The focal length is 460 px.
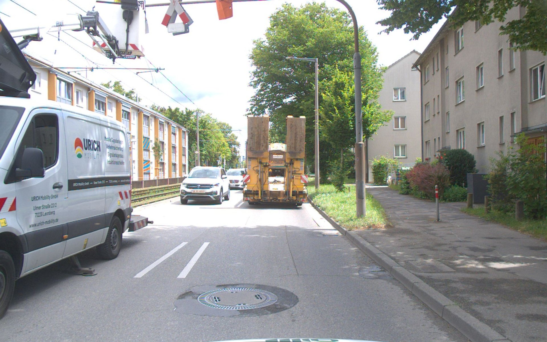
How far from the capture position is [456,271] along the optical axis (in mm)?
6528

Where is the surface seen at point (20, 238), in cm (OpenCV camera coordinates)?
(-265, 69, 474)

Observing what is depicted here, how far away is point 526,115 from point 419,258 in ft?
39.3

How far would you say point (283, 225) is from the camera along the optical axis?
41.0 ft

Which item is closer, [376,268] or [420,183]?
[376,268]

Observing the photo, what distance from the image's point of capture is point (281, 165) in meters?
28.6

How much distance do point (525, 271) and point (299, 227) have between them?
664 cm

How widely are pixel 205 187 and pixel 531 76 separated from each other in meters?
13.1

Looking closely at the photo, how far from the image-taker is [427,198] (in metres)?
20.6

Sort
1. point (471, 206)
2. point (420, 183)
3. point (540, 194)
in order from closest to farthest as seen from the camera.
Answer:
point (540, 194) → point (471, 206) → point (420, 183)

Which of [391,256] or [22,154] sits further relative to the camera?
[391,256]

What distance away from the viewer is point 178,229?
37.2ft

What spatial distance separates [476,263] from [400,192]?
19705 mm

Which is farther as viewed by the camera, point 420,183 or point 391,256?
point 420,183

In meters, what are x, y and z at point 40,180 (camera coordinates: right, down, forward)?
(-2.66, 0.14, 5.15)

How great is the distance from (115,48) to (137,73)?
30.0ft

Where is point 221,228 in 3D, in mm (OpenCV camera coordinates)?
(-1438, 1468, 11698)

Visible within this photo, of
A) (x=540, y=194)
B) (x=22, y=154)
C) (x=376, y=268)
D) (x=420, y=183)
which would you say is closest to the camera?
(x=22, y=154)

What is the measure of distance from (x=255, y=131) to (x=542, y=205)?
989cm

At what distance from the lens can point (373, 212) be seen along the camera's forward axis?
12790 mm

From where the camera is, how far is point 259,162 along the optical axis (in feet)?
57.8

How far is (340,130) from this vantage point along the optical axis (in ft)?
72.5

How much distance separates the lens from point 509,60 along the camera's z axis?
59.0 feet
